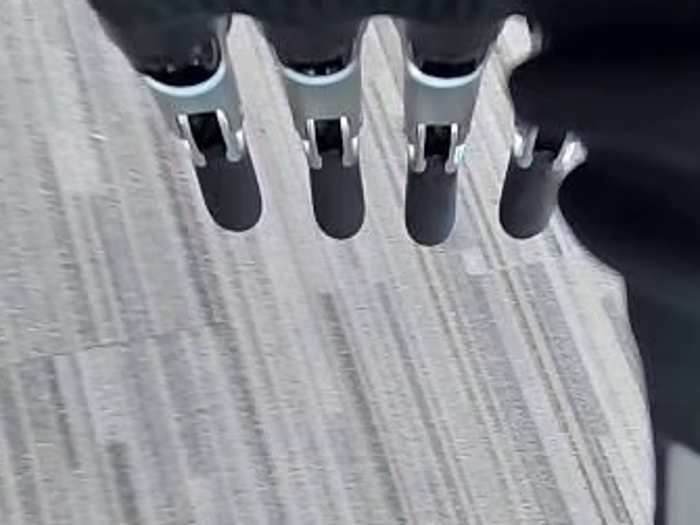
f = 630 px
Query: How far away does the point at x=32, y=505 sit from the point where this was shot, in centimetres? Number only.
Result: 52.4
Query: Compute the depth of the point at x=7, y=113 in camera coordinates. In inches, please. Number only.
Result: 25.9
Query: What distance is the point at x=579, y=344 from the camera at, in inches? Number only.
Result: 32.3
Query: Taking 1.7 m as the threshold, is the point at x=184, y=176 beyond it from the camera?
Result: no
